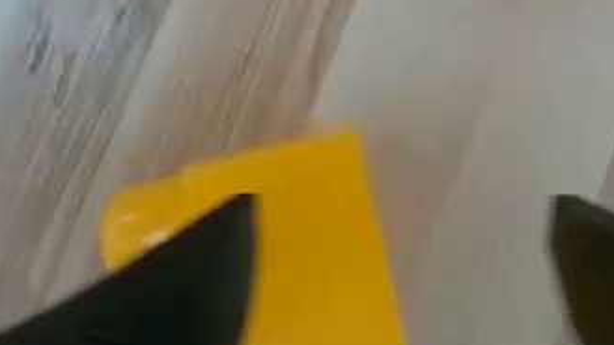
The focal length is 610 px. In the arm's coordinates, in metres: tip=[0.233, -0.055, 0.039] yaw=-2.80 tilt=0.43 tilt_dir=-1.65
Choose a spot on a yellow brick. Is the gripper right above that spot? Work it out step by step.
Yellow brick: pixel (297, 280)
Going straight down, the gripper lands at: (386, 210)
Error right in the image ≈ -0.019 m
Error up in the image ≈ -0.014 m
Image right, in the arm's axes = (cos(yaw), sin(yaw)) = (cos(-2.80), sin(-2.80)) = (-0.942, -0.335)
Image up, in the arm's axes = (-sin(yaw), cos(yaw)) = (0.335, -0.942)
Move = error right × image right + error up × image up = -0.019 × (-0.942, -0.335) + (-0.014) × (0.335, -0.942) = (0.013, 0.020) m
Target = tip + move = (0.233, -0.055) + (0.013, 0.020) = (0.246, -0.035) m
Distance to move = √(0.013² + 0.020²) = 0.024 m
Lined up (within 0.02 m)? 0.024 ≥ 0.02, so no
